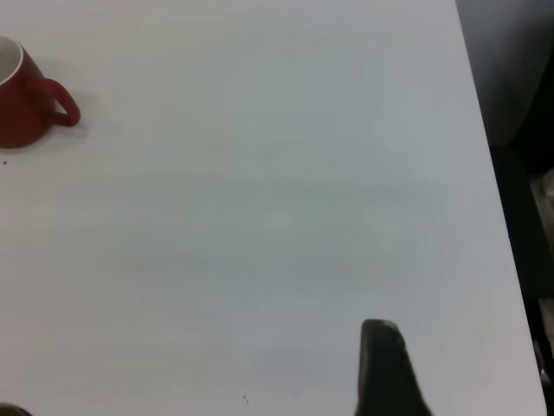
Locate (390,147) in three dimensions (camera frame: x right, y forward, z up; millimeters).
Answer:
(129, 572, 70)

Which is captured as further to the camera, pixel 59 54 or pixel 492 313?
pixel 59 54

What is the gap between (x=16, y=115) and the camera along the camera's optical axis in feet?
1.72

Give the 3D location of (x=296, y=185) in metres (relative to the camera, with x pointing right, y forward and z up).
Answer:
(0.025, 0.550, 0.029)

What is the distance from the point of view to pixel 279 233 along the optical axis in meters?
0.52

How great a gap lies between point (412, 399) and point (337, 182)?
469mm

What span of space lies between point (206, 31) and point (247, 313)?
0.37m

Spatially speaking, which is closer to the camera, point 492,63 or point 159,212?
point 159,212

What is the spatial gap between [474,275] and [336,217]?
0.14 meters

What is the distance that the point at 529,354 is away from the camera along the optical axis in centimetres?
46.6

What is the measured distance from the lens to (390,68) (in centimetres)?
62.7

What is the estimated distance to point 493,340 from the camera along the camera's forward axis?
472 mm

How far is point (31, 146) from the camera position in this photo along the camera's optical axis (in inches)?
22.56

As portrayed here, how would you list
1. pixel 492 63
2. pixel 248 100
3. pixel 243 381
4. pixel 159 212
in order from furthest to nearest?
1. pixel 492 63
2. pixel 248 100
3. pixel 159 212
4. pixel 243 381

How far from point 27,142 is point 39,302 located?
0.596 ft

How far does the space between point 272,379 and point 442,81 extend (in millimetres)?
391

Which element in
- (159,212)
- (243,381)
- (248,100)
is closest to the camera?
(243,381)

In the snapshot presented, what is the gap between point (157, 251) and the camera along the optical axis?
0.51 meters

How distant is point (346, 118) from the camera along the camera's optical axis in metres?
0.59

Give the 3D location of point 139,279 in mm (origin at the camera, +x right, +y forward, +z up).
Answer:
(-125, 500, -63)

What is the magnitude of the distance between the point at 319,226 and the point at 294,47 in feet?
0.81

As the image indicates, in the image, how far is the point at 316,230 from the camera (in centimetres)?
52.5
